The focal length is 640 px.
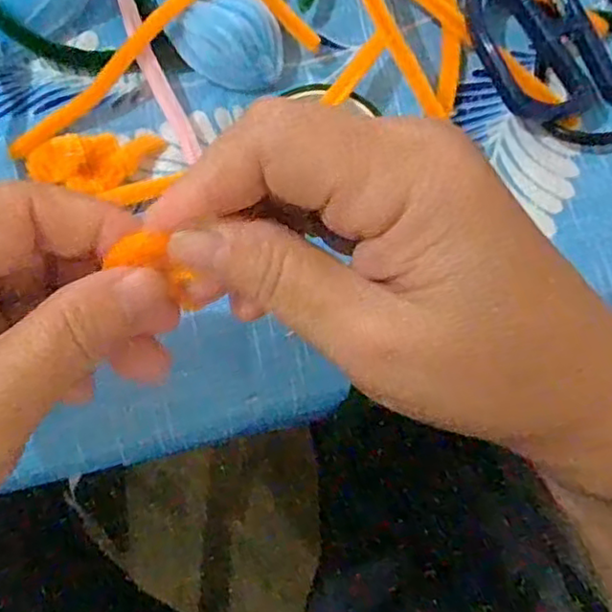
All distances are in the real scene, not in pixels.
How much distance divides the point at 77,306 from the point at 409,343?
0.241 ft

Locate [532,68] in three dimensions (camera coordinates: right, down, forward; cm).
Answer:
(8.9, -9.8, 26.5)

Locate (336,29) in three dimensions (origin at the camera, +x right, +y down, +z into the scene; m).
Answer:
(0.011, -0.120, 0.266)

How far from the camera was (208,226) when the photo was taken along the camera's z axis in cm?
14.7

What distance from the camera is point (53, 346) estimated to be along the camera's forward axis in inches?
5.30

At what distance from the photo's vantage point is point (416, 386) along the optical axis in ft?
0.47

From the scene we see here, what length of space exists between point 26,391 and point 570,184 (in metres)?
0.21

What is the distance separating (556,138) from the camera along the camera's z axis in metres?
0.26

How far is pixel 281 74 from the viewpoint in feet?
0.82

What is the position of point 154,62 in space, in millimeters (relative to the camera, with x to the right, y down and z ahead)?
(-61, -98, 239)

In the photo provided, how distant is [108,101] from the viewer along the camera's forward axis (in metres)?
0.24

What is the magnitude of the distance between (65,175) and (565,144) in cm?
19.3

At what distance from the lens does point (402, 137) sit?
133 millimetres

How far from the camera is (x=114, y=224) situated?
151 mm

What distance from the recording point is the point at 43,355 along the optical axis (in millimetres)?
133

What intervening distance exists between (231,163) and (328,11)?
0.16m

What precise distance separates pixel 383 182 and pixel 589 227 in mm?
149
